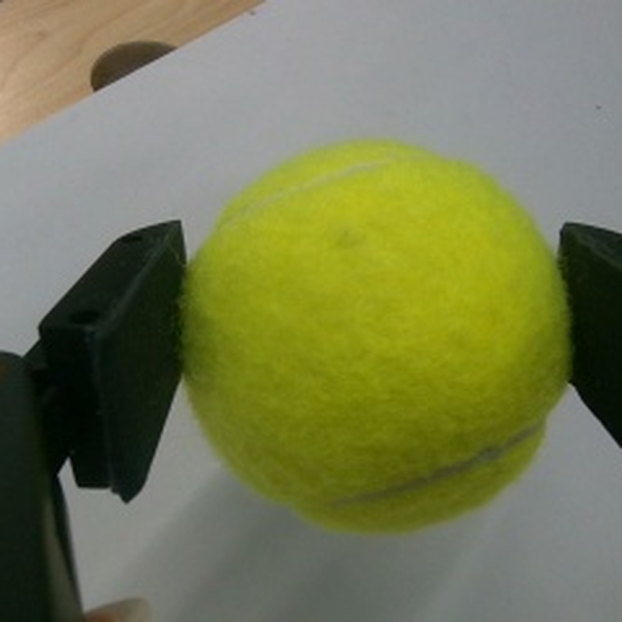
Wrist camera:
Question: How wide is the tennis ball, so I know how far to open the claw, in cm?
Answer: 6.8

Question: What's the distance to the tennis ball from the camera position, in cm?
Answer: 8.5

